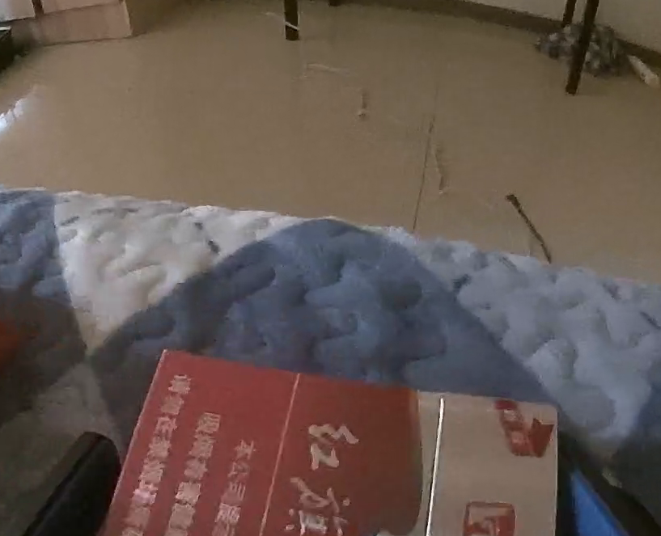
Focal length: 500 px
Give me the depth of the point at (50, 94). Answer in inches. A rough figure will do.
I'd estimate 52 inches.

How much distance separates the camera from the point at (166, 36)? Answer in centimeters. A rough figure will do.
The camera is 152 centimeters from the point at (166, 36).

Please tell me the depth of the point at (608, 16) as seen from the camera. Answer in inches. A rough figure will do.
56 inches.

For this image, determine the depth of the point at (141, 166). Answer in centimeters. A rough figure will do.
It's about 103 centimeters away.

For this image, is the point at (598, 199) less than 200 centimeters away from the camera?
Yes

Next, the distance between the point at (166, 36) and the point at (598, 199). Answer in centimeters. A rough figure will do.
About 141 centimeters, straight-line.

